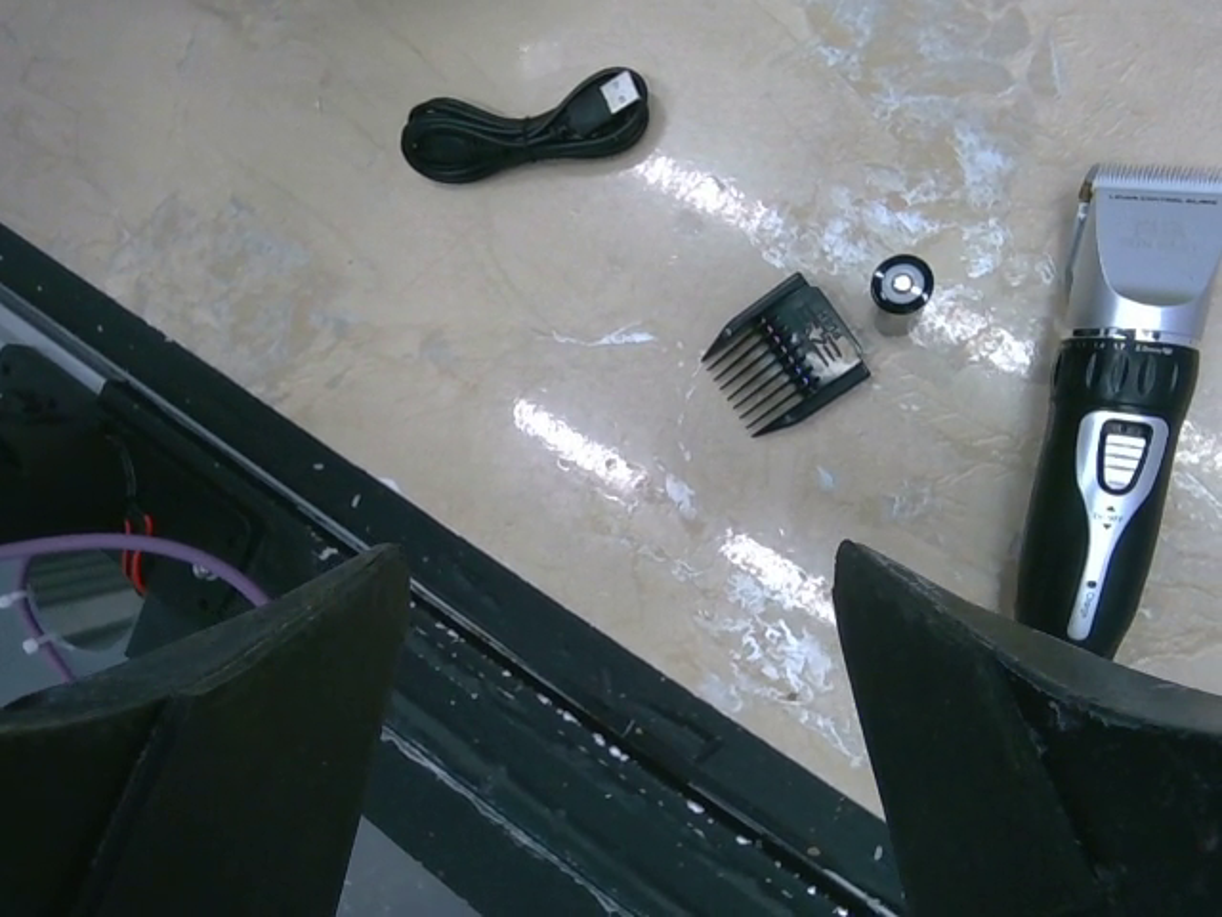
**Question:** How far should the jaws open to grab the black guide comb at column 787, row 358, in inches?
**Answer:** about 2.1in

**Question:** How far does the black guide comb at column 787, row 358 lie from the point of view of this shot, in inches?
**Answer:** about 11.5in

